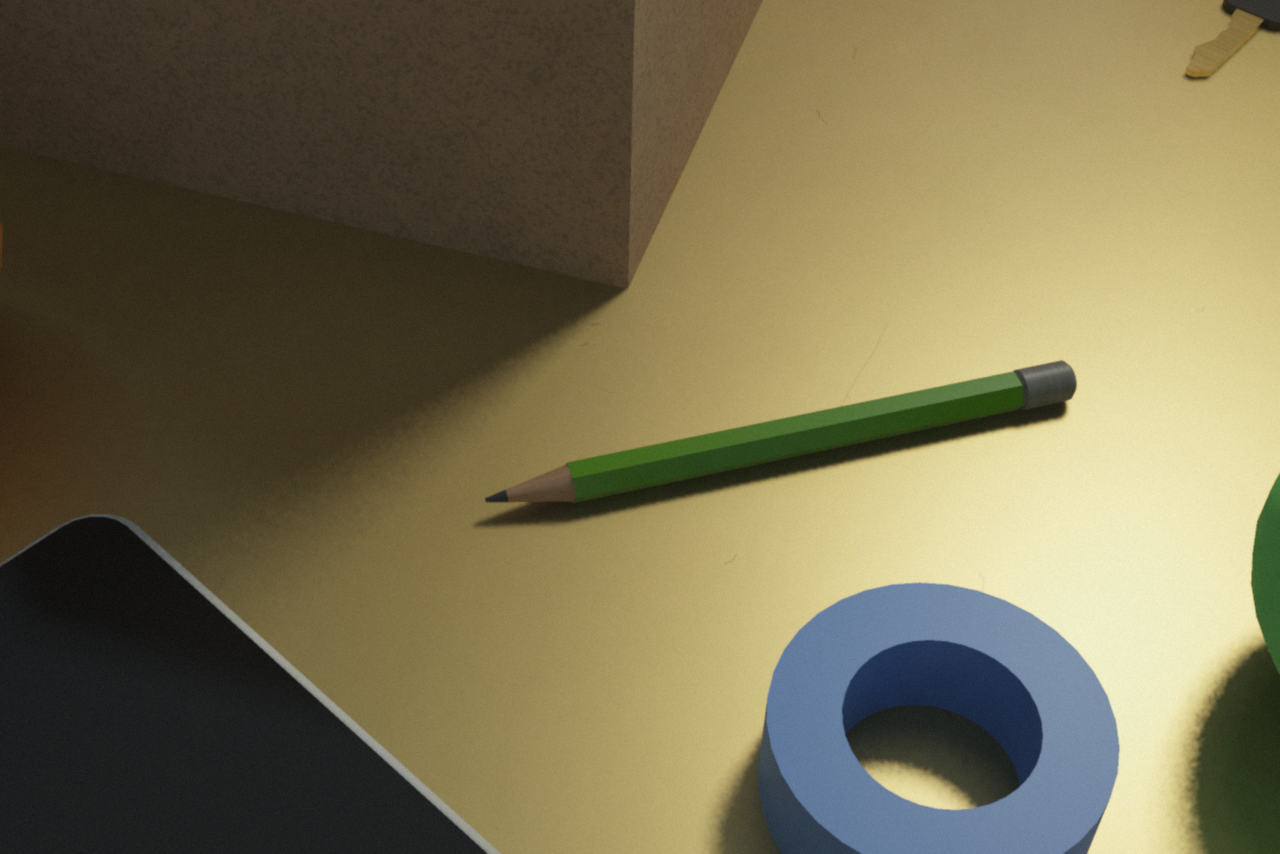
### Range to the pencil seen at x=797, y=435?
33.8 cm

### What's the front-to-back distance from the spot at x=748, y=702 to the spot at x=125, y=15, relative to the camera?
5.9 cm

### What's the straight distance from the spot at x=194, y=657 over to the pencil seen at x=797, y=435?
11.9 cm

### The spot at x=434, y=132 and the spot at x=194, y=657: which one is nearer to the camera?
The spot at x=194, y=657

### What's the z-distance of the spot at x=58, y=141 from the camera?
39.7 cm

